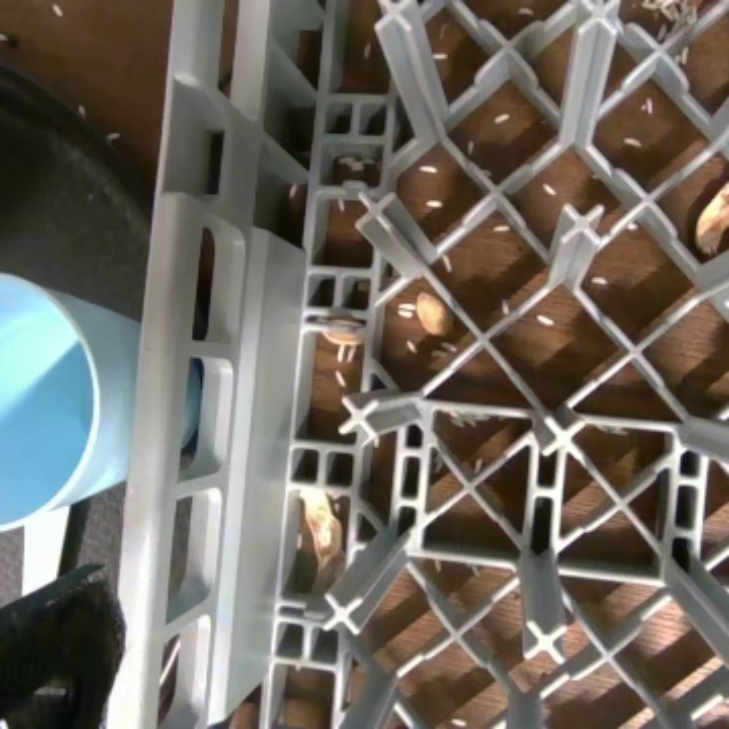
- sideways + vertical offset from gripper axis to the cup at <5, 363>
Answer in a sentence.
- The sideways and vertical offset from the gripper's axis to the cup at <5, 363> is 15.3cm to the left and 2.6cm down.
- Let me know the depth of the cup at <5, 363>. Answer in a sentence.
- The estimated depth of the cup at <5, 363> from the camera is 23.3cm.
